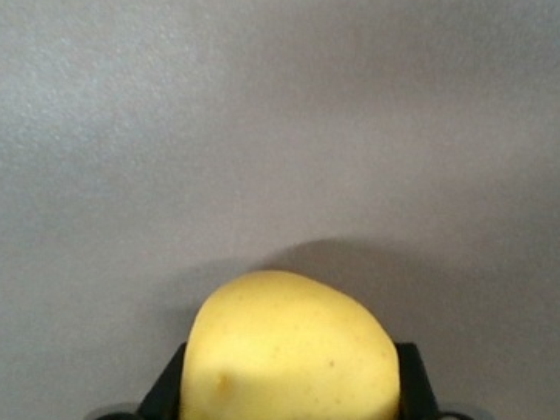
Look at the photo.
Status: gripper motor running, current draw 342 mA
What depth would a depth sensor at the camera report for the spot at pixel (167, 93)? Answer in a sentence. The camera is 0.154 m from the spot at pixel (167, 93).
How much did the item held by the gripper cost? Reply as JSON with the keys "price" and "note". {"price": null, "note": "The photo doesn't show what it cost."}
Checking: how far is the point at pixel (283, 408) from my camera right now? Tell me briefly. Somewhere near 0.122 m.
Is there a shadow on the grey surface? Yes, there is.
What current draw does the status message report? The status message reports a current draw of 342 mA.
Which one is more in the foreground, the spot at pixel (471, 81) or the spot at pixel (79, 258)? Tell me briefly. The spot at pixel (471, 81), by the look of it.
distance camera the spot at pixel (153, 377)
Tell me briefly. Looks like 0.173 m.
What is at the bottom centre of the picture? It is a smooth, rounded yellow object that looks like a fruit or a potato.
